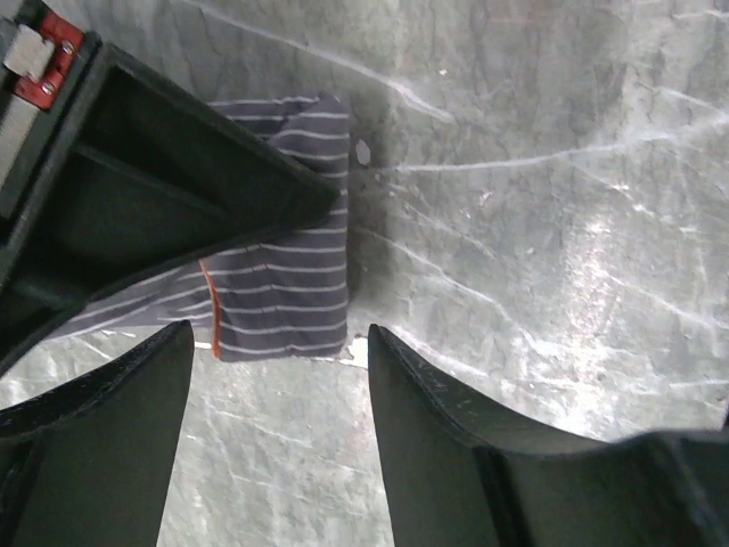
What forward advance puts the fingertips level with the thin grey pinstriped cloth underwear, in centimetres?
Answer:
2.3 cm.
